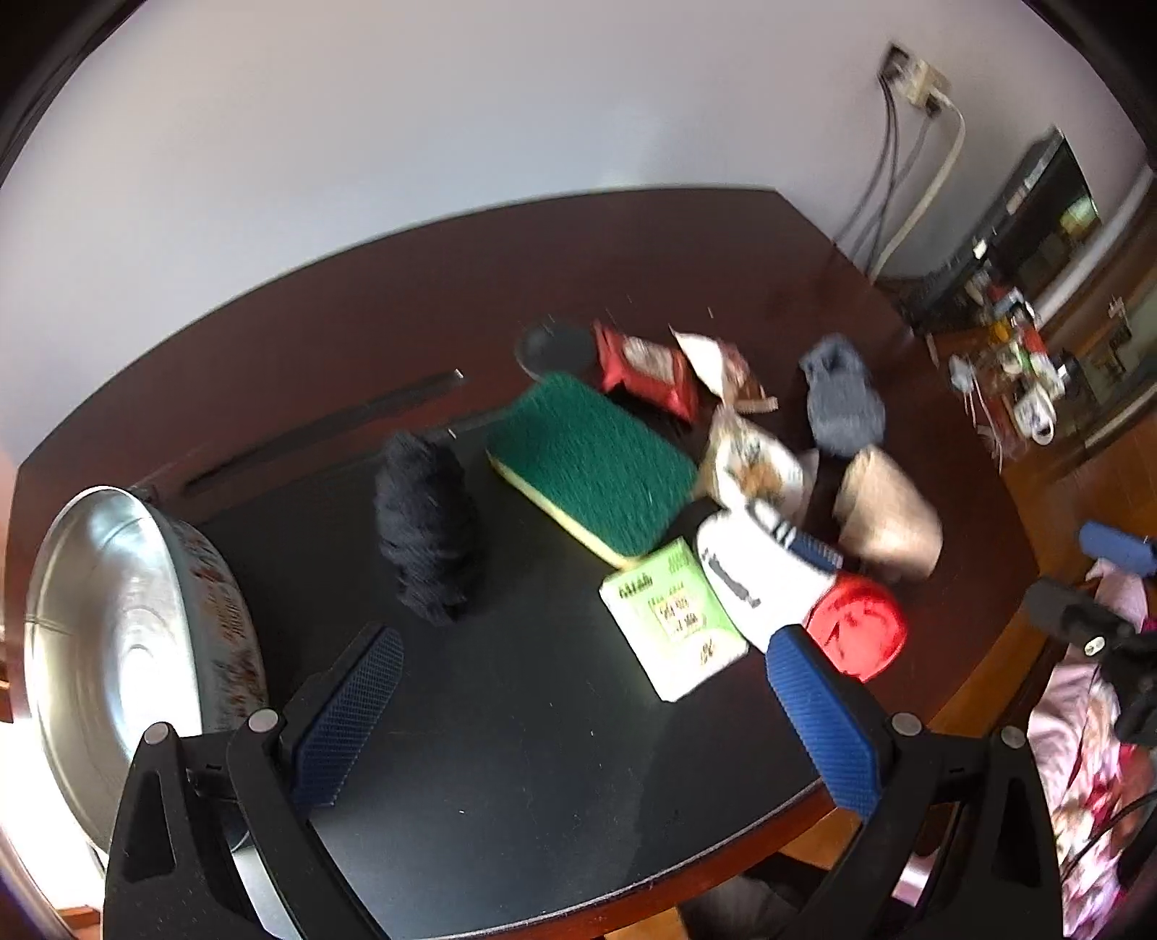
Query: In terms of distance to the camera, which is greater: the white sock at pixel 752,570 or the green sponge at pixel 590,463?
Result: green sponge
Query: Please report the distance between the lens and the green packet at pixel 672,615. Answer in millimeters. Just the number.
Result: 221
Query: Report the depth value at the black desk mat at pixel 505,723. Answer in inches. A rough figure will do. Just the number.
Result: 9
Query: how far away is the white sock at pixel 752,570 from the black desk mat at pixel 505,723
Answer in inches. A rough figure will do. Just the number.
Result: 6
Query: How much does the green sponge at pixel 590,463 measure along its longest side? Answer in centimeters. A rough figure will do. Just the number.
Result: 11
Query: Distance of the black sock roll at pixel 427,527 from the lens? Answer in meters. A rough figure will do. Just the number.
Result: 0.20
